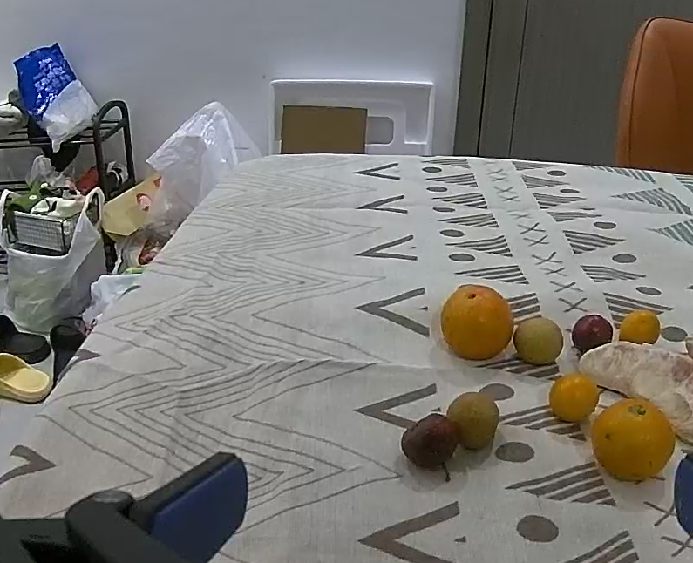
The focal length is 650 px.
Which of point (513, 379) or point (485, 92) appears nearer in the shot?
point (513, 379)

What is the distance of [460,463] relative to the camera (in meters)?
0.29

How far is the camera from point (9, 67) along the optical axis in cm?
184.3

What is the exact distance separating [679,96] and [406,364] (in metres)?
0.69

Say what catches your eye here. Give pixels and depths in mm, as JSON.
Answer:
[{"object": "patterned tablecloth", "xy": [298, 281], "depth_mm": 430}, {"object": "greenish-brown round fruit", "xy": [538, 340], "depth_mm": 348}, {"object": "dark red fruit", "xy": [592, 331], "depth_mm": 353}]

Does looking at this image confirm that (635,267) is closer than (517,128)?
Yes

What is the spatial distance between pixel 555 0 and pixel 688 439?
164.4 cm

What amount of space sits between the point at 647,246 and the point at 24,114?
1.84 metres

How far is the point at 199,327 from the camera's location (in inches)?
15.22

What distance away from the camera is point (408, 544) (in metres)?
0.25

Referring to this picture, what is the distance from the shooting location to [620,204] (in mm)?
550

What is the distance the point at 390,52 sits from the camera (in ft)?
5.76

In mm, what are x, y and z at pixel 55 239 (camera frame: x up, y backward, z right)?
(117, -1634, -795)

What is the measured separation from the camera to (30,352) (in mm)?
1578

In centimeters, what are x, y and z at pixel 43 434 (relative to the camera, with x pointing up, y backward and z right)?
(-7.5, -30.1, -15.8)

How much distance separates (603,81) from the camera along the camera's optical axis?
1.72 metres

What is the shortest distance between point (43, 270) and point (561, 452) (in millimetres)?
1633

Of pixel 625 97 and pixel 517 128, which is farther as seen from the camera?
pixel 517 128
